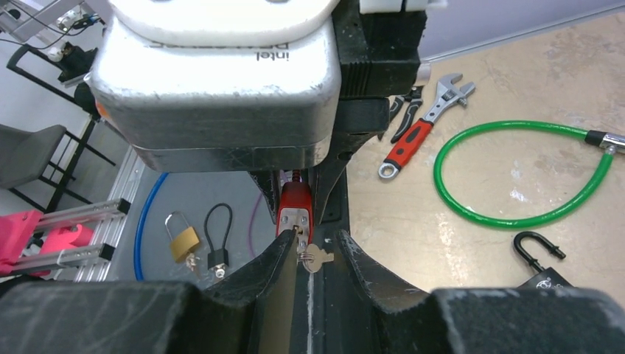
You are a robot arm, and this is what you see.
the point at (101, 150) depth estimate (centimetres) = 251
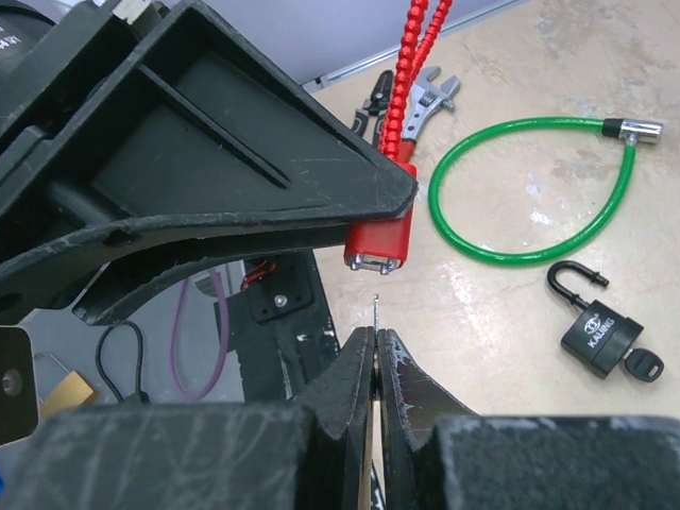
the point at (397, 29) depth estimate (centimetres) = 70
